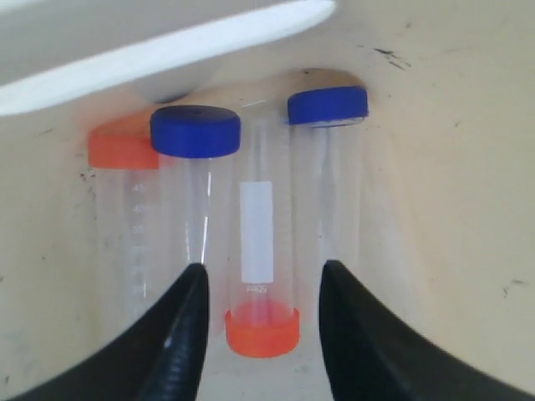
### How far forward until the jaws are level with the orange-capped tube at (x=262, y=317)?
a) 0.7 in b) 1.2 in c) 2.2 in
c

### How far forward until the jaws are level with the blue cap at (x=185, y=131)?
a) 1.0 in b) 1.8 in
b

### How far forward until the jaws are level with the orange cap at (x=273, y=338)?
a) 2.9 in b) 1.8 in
b

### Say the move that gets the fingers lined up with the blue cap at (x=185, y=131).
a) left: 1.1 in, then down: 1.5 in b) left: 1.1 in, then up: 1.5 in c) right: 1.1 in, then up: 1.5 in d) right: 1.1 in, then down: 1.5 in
b

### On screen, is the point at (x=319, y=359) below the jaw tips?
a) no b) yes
b

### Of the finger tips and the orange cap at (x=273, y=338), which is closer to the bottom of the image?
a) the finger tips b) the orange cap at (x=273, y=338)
b

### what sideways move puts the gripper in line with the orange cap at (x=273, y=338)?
Right: 0.2 in

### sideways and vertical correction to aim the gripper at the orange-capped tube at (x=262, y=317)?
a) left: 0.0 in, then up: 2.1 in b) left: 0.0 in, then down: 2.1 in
b

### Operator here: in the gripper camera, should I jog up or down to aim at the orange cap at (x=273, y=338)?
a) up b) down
b

